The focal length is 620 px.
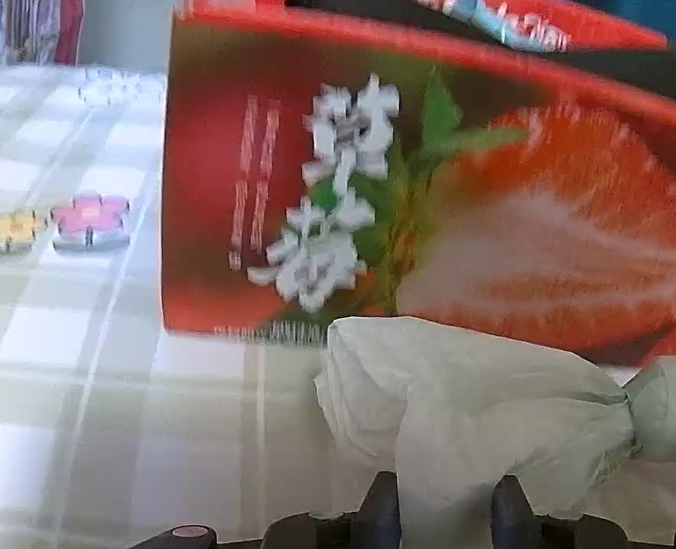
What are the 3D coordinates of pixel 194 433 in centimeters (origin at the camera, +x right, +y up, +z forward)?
(-5.0, -5.2, 20.2)

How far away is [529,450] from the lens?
145 mm

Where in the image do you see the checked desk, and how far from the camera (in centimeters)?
(0, 363), 21.1 centimeters

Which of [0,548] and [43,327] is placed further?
[43,327]

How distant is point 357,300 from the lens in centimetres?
23.3

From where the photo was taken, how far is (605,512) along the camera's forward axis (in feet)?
0.650

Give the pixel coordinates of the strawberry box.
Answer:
(496, 197)

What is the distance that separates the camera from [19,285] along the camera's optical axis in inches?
9.70

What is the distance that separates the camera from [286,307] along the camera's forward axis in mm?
233

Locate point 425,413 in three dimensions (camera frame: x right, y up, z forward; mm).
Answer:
(21, -34, 149)

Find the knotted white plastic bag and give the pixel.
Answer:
(496,421)

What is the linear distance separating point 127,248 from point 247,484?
139 mm

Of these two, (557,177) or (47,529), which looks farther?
(557,177)

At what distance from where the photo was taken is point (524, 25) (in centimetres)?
37.8

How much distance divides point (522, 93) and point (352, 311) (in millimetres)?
103

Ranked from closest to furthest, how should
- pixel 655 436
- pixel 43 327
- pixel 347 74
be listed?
pixel 655 436 < pixel 347 74 < pixel 43 327

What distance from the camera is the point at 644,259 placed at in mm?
226

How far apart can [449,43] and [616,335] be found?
0.150m

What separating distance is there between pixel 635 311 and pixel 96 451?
21.9cm

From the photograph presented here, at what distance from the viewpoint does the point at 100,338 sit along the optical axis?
0.757ft
